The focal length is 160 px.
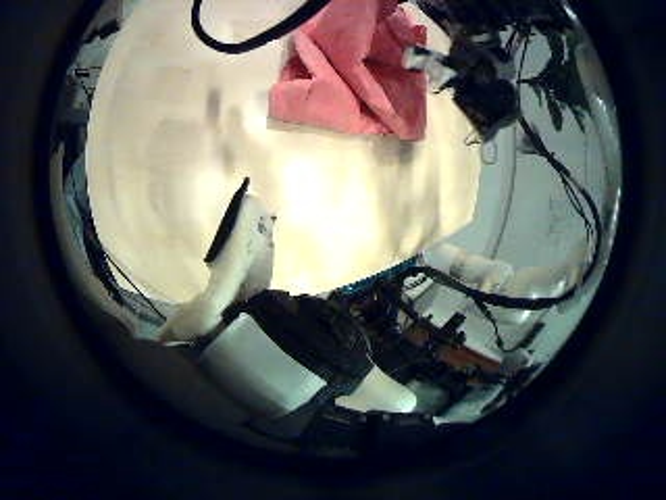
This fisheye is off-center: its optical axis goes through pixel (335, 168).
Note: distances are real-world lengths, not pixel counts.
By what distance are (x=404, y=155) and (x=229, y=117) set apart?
309mm

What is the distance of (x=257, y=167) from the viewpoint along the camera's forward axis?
188 mm

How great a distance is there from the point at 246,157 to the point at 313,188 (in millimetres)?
101

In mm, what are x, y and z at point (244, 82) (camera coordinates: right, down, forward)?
(-116, -110, 167)

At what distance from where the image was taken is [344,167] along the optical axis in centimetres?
24.7

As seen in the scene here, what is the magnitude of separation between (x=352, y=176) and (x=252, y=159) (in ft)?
0.50

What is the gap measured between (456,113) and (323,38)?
0.49 metres

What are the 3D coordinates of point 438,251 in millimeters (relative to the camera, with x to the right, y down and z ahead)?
(339, 271, 423)

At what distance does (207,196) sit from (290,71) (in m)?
0.20

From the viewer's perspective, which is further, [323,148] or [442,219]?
[442,219]

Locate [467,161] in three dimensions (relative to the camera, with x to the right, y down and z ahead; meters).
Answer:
(0.497, -0.028, 0.482)

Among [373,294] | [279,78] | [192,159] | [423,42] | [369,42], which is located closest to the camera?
[369,42]

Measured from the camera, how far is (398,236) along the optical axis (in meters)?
0.33

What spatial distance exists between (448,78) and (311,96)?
137mm

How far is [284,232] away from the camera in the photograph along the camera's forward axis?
212 millimetres

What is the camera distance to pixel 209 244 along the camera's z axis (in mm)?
164

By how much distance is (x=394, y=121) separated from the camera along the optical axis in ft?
0.68

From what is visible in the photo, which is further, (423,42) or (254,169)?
(423,42)

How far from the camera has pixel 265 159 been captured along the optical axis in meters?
0.19

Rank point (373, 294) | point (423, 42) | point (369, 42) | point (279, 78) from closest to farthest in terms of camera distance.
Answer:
point (369, 42)
point (279, 78)
point (423, 42)
point (373, 294)

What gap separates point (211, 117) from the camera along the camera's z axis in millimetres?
155

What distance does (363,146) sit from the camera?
0.26 metres

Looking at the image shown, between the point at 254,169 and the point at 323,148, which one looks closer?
the point at 254,169
